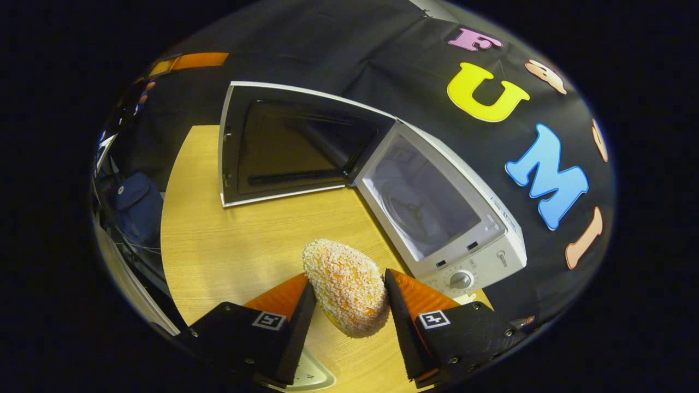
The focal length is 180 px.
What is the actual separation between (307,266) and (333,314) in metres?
0.048

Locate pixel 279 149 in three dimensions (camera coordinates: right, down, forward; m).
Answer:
(-0.112, -0.091, 0.252)

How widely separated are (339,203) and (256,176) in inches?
8.56

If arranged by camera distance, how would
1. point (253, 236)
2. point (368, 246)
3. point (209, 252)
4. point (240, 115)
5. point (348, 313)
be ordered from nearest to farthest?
point (348, 313), point (240, 115), point (209, 252), point (253, 236), point (368, 246)

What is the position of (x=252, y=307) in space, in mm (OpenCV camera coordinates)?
(-57, 70, 72)

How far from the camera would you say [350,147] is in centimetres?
36.3

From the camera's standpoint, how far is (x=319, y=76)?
2.429ft

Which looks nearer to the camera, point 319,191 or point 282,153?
point 282,153

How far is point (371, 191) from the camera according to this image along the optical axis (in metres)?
0.453

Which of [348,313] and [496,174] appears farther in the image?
[496,174]

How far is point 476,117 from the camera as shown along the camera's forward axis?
1.571 feet

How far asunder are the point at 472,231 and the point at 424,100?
687 mm

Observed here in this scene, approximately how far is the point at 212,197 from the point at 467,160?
2.630 ft

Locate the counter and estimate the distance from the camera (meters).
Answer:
[240, 245], 0.239 meters

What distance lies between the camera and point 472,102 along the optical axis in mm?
466

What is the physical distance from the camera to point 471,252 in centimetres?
22.0

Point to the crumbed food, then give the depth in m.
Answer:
[345, 285], 0.107 m

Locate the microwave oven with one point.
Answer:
[437, 218]

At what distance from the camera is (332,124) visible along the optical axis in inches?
10.73

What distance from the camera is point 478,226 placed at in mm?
222
